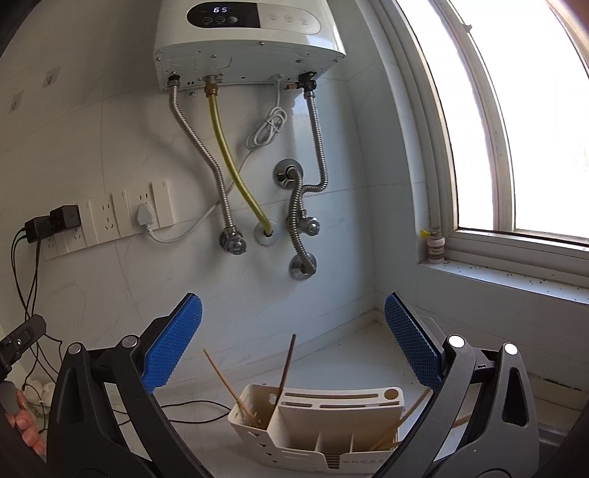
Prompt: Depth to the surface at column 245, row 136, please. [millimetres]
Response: 413 mm

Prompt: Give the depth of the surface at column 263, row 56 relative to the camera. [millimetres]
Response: 290 mm

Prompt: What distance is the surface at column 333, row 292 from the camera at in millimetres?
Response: 558 mm

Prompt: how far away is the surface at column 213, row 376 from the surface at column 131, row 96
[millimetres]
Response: 646 mm

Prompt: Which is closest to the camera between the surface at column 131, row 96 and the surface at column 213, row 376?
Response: The surface at column 131, row 96

